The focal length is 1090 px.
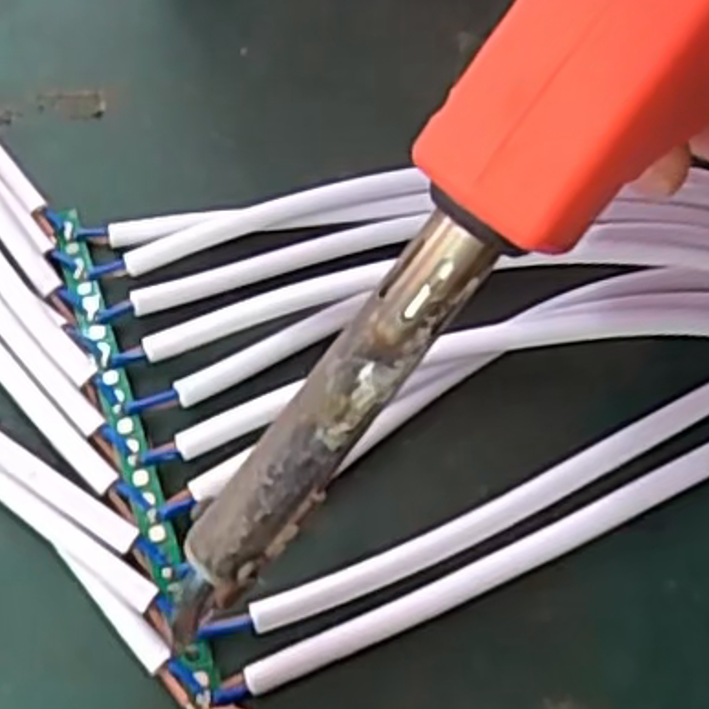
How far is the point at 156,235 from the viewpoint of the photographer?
0.277 meters

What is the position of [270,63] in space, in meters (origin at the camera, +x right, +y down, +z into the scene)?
(-0.025, -0.086, 0.313)

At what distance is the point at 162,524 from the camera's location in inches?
9.72

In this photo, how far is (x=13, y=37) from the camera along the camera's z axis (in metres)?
0.306

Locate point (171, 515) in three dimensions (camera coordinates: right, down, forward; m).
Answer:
(-0.042, 0.035, 0.248)

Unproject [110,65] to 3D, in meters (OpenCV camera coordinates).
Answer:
(-0.071, -0.084, 0.305)

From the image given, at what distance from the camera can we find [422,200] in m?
0.288

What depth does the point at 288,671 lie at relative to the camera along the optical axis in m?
0.241

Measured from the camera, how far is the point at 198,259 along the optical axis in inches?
10.84

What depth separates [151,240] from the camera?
277 mm

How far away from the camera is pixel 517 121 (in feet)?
0.549

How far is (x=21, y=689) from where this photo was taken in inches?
9.35
